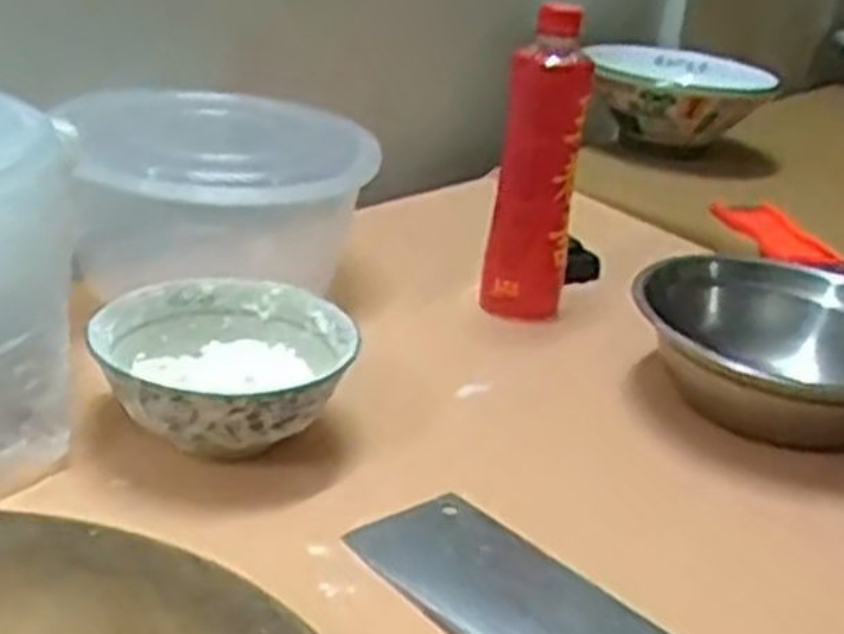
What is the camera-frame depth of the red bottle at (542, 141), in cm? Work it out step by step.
Edges: (562, 2), (516, 320)
Physical size across the line of sight ≈ 24.0 cm
Size in pixels = sqrt((562 - 516)^2 + (320 - 2)^2) = 321 px
Focal length ≈ 1100 px
Depth = focal length * physical size / size in pixels = 1100 * 24.0 / 321 = 82.2 cm
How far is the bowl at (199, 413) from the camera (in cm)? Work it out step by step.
Edges: (87, 346), (360, 346)
Physical size across the line of sight ≈ 15.8 cm
Size in pixels = 360 - 87 = 273 px
Depth = focal length * physical size / size in pixels = 1100 * 15.8 / 273 = 63.7 cm
